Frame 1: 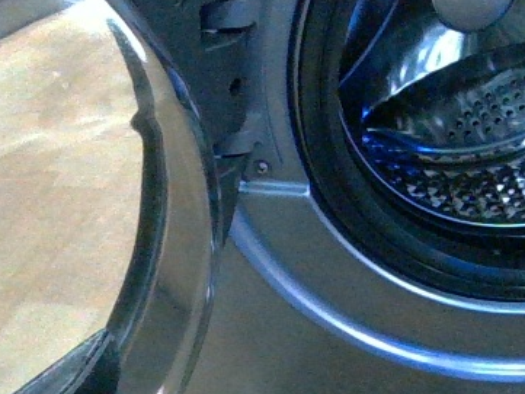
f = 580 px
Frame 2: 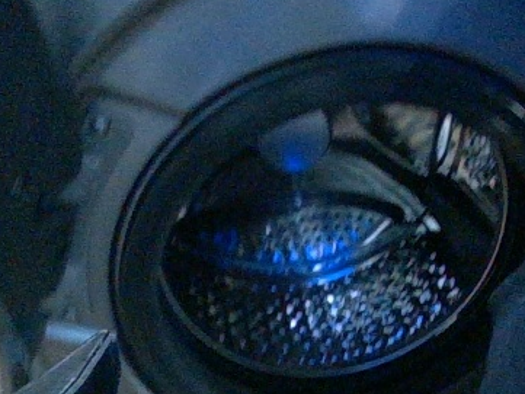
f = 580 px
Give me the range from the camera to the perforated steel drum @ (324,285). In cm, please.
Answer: 86.7 cm
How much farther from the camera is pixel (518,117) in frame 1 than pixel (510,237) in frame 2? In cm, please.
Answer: 29.4 cm
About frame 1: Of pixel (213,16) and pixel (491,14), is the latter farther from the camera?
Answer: yep
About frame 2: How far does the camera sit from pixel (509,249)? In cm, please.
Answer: 52.9 cm
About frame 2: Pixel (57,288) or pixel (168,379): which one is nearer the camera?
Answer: pixel (57,288)
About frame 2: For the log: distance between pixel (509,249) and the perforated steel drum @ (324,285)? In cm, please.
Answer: 37.4 cm
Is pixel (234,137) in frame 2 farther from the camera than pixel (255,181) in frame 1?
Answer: nope
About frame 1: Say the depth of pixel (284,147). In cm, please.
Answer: 42.5 cm
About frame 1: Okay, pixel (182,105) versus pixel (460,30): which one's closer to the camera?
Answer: pixel (182,105)
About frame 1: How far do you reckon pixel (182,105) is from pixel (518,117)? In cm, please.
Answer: 72.7 cm
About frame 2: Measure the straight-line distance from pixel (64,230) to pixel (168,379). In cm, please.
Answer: 17.7 cm
